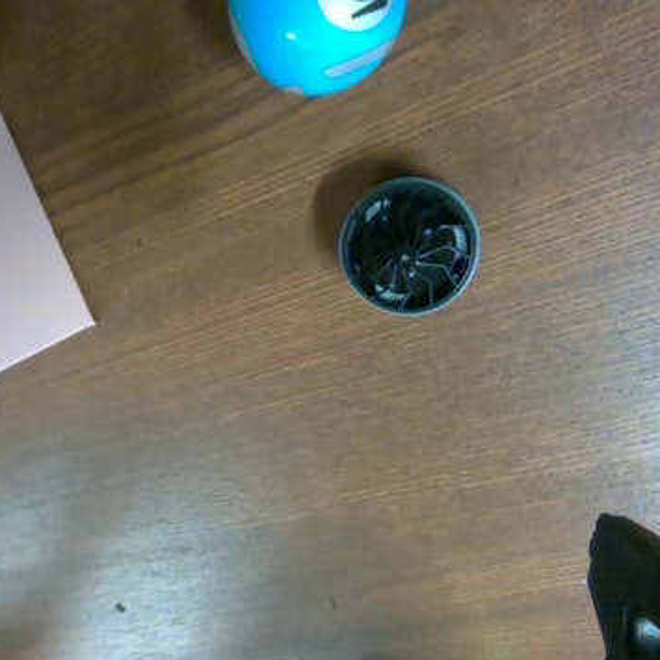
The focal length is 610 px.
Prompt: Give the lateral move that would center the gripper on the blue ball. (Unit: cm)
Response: right: 1.5 cm

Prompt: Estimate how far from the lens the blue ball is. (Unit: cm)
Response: 19.2 cm

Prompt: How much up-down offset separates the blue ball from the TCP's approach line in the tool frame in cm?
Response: up: 7.5 cm

